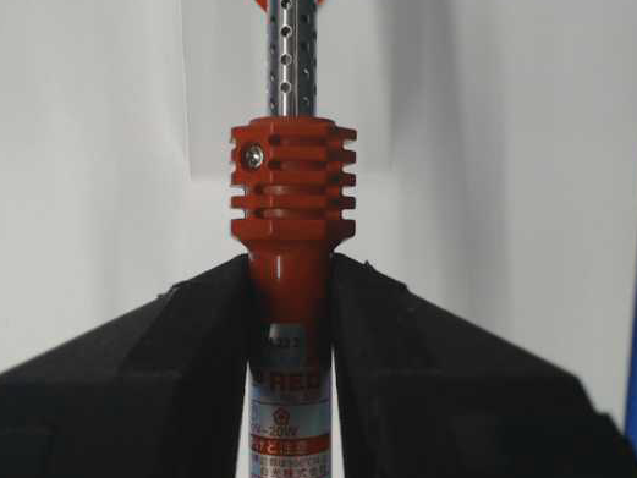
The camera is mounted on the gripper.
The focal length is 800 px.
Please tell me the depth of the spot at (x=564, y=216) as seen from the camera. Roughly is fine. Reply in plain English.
Estimated at 10 inches.
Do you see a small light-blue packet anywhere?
no
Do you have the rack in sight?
no
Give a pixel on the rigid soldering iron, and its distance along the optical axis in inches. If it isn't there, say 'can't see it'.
(x=290, y=203), 6 inches
